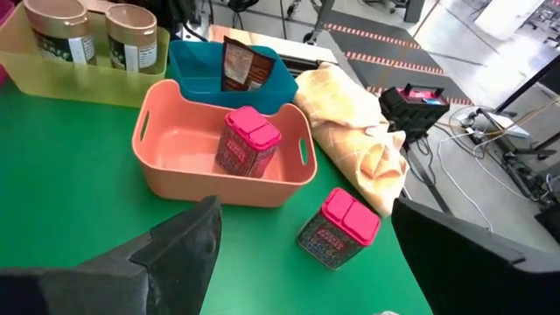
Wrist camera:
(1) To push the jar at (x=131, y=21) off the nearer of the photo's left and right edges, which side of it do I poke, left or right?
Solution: Right
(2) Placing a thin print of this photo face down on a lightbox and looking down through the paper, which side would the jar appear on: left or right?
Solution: Right
